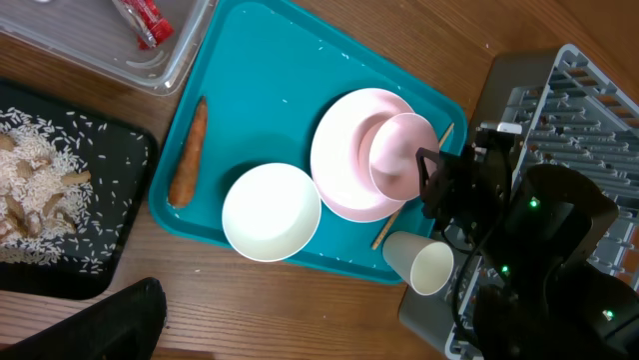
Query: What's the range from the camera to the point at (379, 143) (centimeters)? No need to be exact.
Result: Roughly 46 cm from the viewpoint.
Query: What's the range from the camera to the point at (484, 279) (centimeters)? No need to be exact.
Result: Roughly 56 cm from the viewpoint.
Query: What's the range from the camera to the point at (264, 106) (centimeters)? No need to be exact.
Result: Roughly 40 cm from the viewpoint.
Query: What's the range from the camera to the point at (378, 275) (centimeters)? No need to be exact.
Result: Roughly 51 cm from the viewpoint.
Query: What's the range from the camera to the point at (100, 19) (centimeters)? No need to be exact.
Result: Roughly 32 cm from the viewpoint.
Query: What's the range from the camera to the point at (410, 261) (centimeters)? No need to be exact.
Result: Roughly 44 cm from the viewpoint.
